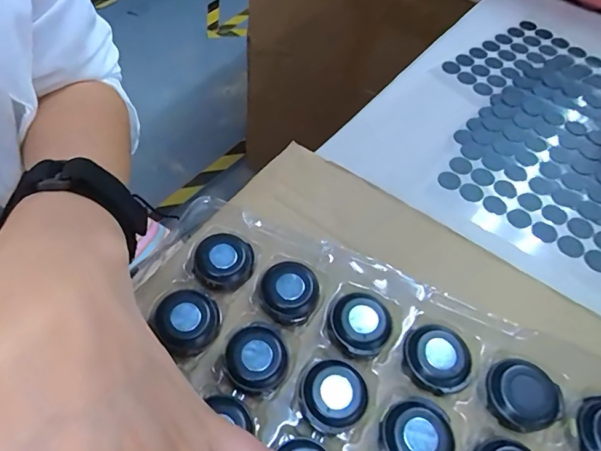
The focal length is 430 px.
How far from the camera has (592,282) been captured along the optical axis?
25.3 centimetres

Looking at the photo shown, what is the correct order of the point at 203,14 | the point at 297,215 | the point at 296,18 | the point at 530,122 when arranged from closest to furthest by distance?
the point at 297,215
the point at 530,122
the point at 296,18
the point at 203,14

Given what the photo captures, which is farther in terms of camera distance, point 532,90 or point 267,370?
point 532,90

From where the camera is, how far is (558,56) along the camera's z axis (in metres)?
0.36

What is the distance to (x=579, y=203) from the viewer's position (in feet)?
0.92

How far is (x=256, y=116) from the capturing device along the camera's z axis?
3.021 ft

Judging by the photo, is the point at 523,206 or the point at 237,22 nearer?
the point at 523,206

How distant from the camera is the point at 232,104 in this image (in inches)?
55.04

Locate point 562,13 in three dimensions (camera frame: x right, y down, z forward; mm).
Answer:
(228, -187, 404)

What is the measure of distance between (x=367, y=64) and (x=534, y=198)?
496 mm

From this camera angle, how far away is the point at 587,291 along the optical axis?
0.25m

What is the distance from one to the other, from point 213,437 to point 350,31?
684mm

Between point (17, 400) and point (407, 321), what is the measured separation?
163 mm

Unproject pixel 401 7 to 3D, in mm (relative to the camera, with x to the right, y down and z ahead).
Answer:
(138, -303, 613)

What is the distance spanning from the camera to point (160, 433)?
0.13 meters

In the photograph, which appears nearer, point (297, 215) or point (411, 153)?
point (297, 215)

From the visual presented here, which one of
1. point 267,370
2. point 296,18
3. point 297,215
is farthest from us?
point 296,18

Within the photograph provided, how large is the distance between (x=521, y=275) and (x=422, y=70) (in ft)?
0.55

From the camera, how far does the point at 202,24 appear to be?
57.60 inches

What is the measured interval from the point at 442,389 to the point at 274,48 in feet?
2.40

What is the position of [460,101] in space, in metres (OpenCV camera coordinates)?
(0.113, -0.090, 0.323)

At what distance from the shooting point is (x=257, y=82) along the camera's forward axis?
868 millimetres

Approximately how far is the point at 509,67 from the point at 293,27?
0.50 m
